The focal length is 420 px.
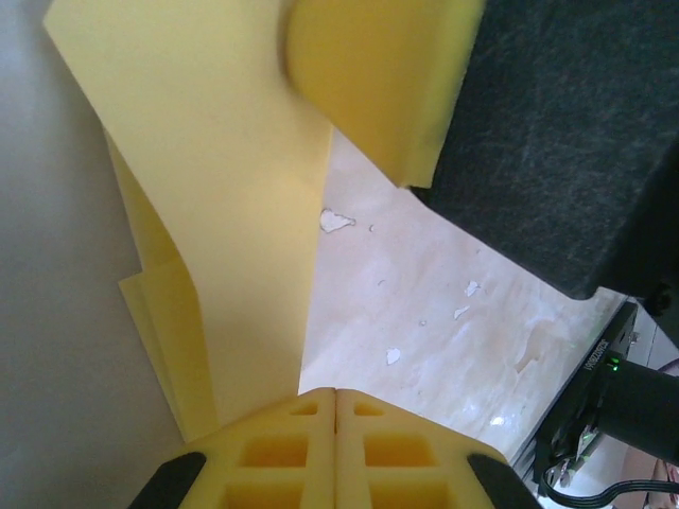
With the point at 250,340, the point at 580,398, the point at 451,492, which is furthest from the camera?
the point at 580,398

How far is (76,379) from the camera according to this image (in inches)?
2.70

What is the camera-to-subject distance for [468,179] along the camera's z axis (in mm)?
62

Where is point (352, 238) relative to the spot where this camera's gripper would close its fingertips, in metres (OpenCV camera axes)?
(0.004, -0.039, 0.013)

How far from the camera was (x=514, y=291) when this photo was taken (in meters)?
0.190

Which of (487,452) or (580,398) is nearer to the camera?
(487,452)

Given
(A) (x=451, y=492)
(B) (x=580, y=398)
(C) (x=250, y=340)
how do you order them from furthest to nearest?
(B) (x=580, y=398)
(C) (x=250, y=340)
(A) (x=451, y=492)

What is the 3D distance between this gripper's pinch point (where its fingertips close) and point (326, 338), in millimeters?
20

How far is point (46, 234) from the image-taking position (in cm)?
6.1

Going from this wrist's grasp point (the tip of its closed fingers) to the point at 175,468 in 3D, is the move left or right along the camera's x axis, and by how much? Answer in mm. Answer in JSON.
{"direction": "left", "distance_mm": 24}

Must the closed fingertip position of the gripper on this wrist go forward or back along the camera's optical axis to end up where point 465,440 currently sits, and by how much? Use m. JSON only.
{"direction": "back", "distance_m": 0.025}

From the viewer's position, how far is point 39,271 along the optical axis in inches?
2.42

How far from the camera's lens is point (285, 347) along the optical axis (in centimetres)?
9.2

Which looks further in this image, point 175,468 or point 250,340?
point 250,340

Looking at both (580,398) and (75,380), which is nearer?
(75,380)

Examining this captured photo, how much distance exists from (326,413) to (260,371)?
1.8 centimetres

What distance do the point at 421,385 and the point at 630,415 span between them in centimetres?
25.2

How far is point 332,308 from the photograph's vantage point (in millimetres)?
108

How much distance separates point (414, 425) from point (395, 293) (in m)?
0.056

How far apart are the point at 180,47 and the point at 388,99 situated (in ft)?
0.114

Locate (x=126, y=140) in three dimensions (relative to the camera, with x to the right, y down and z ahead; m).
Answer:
(-0.032, -0.018, 0.065)

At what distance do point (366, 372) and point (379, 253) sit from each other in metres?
0.037

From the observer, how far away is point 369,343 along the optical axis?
12.3cm

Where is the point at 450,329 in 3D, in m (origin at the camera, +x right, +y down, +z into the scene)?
(0.044, 0.027, 0.156)

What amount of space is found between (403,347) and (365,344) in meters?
0.020

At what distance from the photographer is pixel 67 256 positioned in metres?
0.063

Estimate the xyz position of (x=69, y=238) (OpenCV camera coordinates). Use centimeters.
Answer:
(-4.0, -0.3, 6.3)
